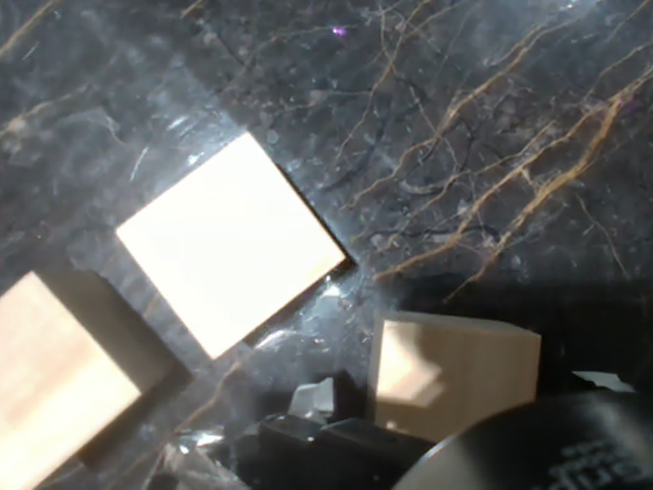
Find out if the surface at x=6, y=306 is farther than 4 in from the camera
yes

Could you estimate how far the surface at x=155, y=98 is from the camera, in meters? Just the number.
0.236

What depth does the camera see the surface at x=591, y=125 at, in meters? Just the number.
0.235

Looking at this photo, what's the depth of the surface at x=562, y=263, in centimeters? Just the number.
23.3

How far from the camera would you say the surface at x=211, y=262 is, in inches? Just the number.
7.3

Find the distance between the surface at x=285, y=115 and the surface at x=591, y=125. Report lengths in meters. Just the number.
0.117

